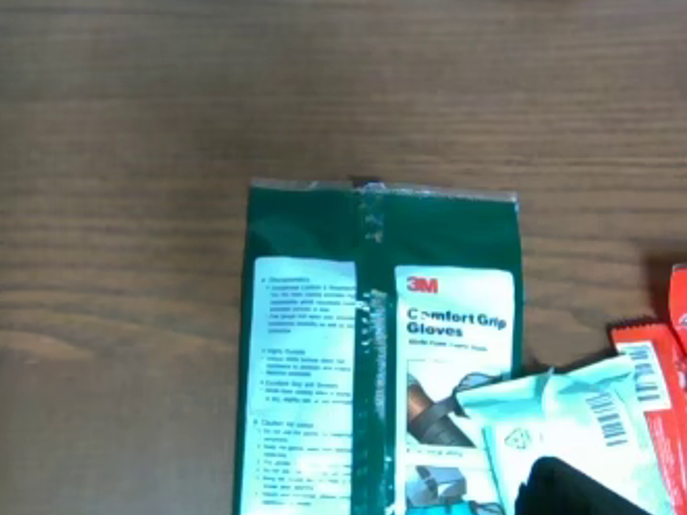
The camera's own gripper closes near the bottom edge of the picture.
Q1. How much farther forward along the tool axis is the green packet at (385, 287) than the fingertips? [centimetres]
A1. 22.1

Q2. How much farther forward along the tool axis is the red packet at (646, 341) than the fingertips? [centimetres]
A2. 20.1

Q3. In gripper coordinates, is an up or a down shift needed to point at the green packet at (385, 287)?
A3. down

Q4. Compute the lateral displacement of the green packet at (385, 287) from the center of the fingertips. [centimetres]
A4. right by 7.0

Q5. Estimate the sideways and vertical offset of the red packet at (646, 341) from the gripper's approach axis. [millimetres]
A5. right by 194, down by 107

